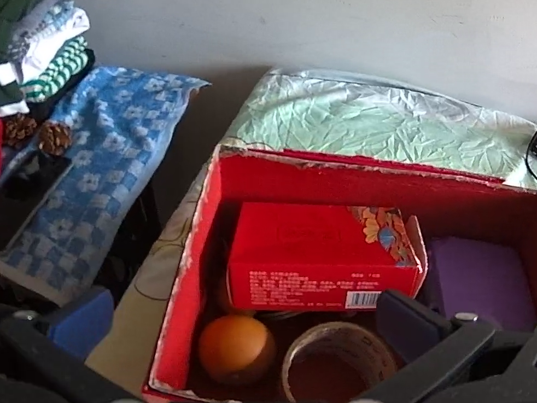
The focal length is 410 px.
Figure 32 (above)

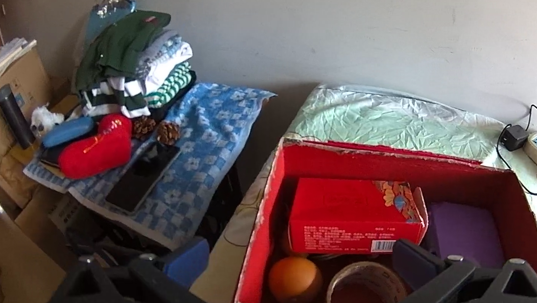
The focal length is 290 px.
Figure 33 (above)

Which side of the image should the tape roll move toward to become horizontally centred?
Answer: Left
